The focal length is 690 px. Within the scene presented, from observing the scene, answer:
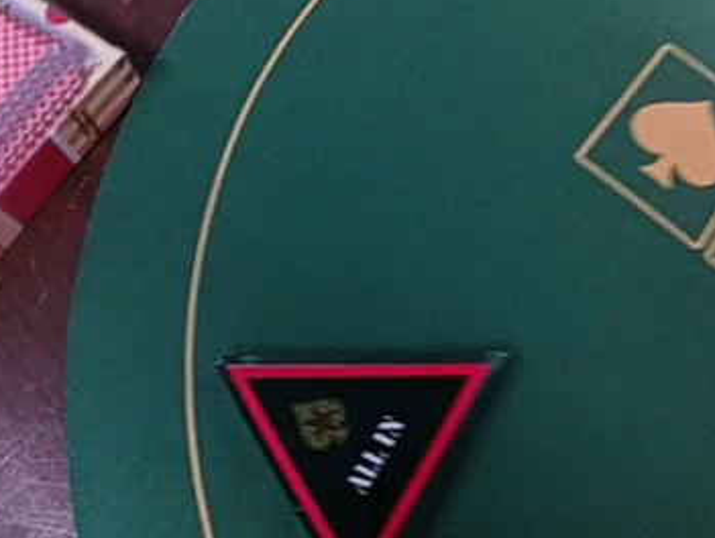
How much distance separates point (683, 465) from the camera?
0.506 ft

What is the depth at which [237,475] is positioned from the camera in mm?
162

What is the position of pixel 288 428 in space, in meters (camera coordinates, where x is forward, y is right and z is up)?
(0.158, -0.016, -0.037)

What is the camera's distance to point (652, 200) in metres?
0.177

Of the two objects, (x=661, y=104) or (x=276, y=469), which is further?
(x=661, y=104)

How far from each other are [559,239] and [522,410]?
46mm

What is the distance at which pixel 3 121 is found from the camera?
166 millimetres

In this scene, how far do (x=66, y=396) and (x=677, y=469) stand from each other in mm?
159

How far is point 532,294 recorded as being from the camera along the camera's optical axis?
17.1 centimetres

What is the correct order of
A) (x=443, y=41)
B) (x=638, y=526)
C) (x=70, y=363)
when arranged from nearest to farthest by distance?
(x=638, y=526)
(x=70, y=363)
(x=443, y=41)

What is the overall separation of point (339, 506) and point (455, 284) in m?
0.062

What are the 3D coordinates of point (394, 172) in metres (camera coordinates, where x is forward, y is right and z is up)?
(0.184, 0.010, 0.026)

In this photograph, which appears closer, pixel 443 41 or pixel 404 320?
pixel 404 320

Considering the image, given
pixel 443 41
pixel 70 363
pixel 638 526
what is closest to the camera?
pixel 638 526

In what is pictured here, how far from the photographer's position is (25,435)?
0.171 metres

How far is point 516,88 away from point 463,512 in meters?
0.116

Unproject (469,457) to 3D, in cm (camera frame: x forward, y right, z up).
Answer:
(15.9, 2.7, -4.5)

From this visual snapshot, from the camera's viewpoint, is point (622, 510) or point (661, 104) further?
point (661, 104)

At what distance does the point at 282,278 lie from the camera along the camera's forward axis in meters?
0.177

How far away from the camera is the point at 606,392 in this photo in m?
0.162

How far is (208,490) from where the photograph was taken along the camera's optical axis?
0.162 m

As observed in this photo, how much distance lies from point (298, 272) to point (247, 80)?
0.203 ft

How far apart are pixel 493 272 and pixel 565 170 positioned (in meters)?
0.036
